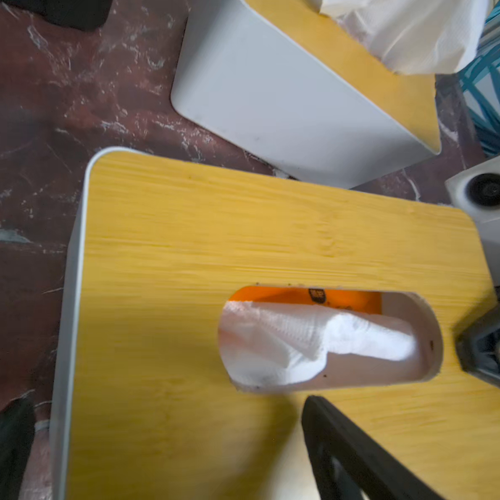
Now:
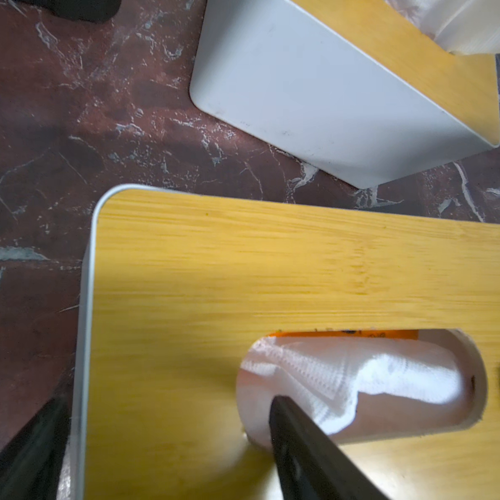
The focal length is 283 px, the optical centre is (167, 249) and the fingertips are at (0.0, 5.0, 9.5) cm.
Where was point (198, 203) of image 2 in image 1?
[182, 168]
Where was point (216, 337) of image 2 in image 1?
[201, 285]
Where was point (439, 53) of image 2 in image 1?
[386, 72]
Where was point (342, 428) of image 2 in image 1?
[315, 375]
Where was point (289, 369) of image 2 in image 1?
[266, 326]
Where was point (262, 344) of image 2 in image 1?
[240, 309]
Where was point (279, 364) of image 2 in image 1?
[257, 323]
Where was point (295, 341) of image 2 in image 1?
[270, 304]
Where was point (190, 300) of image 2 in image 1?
[176, 251]
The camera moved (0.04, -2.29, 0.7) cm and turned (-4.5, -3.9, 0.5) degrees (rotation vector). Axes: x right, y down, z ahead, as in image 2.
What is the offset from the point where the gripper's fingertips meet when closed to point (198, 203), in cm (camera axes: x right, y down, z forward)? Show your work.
Match in image 1: (182, 168)
Lens distortion: small
With the camera's turn undone = (182, 168) rotated by (4.5, 3.9, -0.5) degrees = (201, 143)
Parallax in y = 143 - 203 = -60 px
Pixels from centre = 143 - 249 = -106 px
Depth = (focal length × move down - pixels from centre × move ahead) / parallax = (283 × (-2.29) - (-106) × 0.7) / (-60) = (-648.07 - (-74.2)) / (-60) = -573.87 / (-60) = 9.6 cm
Right of the camera ≈ 1.1 cm
Down from the camera ≈ -1.4 cm
From the fingertips = (right, down, depth) - fingertips = (1.1, -1.4, 9.6) - (0.0, 5.0, 9.5) = (1.1, -6.4, 0.1) cm
Between the fingers? no
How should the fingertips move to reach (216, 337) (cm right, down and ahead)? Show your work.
Match in image 1: (201, 285)
Lens distortion: small
With the camera's turn undone = (201, 285) rotated by (4.5, 3.9, -0.5) degrees = (221, 262)
Parallax in y = 262 - 337 = -75 px
Pixels from centre = 262 - 249 = 13 px
Depth = (focal length × move down - pixels from centre × move ahead) / parallax = (283 × (-2.29) - 13 × 0.7) / (-75) = (-648.07 - 9.1) / (-75) = -657.17 / (-75) = 8.8 cm
Right of the camera = (x - centre x) × depth / focal length = (216 - 167) × 8.8 / 283 = 1.5 cm
Down from the camera = (y - centre y) × depth / focal length = (337 - 249) × 8.8 / 283 = 2.7 cm
From the fingertips = (right, down, depth) - fingertips = (1.5, 2.7, 8.8) - (0.0, 5.0, 9.5) = (1.5, -2.3, -0.7) cm
Between the fingers? no
